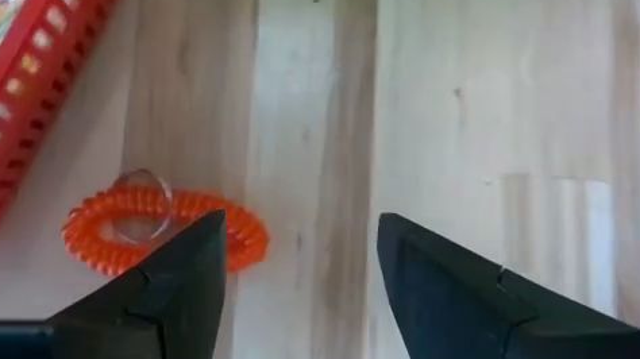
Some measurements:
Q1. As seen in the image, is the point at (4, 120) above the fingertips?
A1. Yes.

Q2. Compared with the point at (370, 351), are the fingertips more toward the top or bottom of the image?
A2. Top.

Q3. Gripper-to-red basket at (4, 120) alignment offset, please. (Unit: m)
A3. 0.079 m to the left; 0.026 m up.

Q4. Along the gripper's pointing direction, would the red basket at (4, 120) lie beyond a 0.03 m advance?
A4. No.

